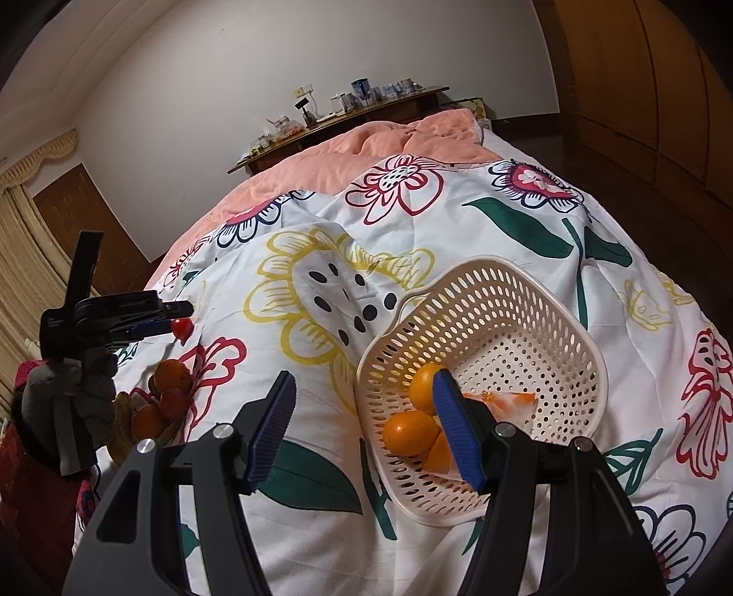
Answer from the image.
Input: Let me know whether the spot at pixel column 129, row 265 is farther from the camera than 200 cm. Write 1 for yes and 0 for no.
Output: 1
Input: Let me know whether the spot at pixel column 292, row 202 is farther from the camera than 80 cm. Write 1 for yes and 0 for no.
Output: 0
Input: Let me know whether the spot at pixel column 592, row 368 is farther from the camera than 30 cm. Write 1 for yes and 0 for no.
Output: 0
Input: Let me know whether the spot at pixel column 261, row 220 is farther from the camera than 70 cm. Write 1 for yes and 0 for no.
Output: 0
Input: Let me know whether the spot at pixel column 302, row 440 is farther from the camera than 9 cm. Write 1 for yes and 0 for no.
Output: 1
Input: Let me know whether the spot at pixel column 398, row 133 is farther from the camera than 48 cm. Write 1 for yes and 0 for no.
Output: 1
